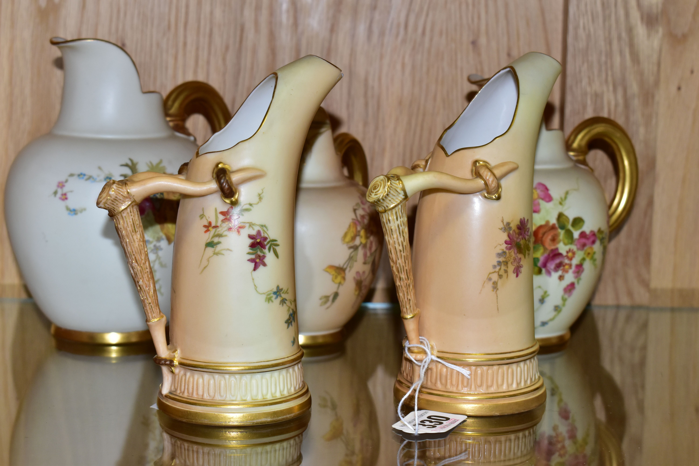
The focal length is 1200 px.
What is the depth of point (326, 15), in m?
0.846
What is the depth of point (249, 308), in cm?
59.8
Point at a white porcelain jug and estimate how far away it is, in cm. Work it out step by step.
Location: (74, 184)
Opposite edges: (74, 339), (118, 46)
Size in pixels = sqrt((118 - 74)**2 + (339 - 46)**2) = 296 px
Real size ~ 18.1 cm
Distance = focal length * real size / size in pixels = 1200 * 18.1 / 296 = 73.4 cm
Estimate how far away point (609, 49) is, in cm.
83.6
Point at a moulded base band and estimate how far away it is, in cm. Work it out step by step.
Location: (238, 412)
Opposite edges: (163, 412), (309, 408)
Size in pixels = sqrt((309 - 163)**2 + (412 - 408)**2) = 146 px
Real size ~ 7.4 cm
Distance = focal length * real size / size in pixels = 1200 * 7.4 / 146 = 60.8 cm
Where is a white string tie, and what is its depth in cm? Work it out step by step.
Location: (423, 373)
Opposite edges: (404, 423), (429, 342)
Size in pixels = sqrt((429 - 404)**2 + (423 - 342)**2) = 85 px
Real size ~ 4.4 cm
Distance = focal length * real size / size in pixels = 1200 * 4.4 / 85 = 62.1 cm
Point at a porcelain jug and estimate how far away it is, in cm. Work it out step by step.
Location: (231, 259)
Opposite edges: (209, 421), (265, 77)
Size in pixels = sqrt((265 - 209)**2 + (421 - 77)**2) = 349 px
Real size ~ 17.4 cm
Distance = focal length * real size / size in pixels = 1200 * 17.4 / 349 = 59.8 cm
